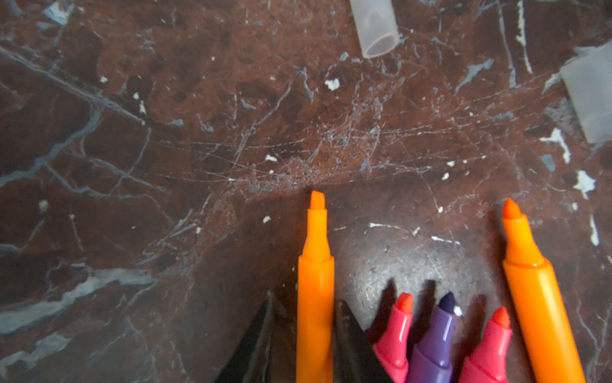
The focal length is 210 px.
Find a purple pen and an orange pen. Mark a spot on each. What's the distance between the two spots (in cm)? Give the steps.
Purple pen: pixel (430, 369), depth ~ 9.0 cm
Orange pen: pixel (315, 264), depth ~ 8.6 cm
Offset in the image plane ~ 6.4 cm
Depth offset = 9.0 - 8.6 = 0.4 cm
Total distance = sqrt(offset in the image plane**2 + depth offset**2) = sqrt(6.4**2 + 0.4**2) = 6.4 cm
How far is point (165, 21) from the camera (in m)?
0.10
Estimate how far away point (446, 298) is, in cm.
9.4
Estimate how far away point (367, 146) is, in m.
0.10
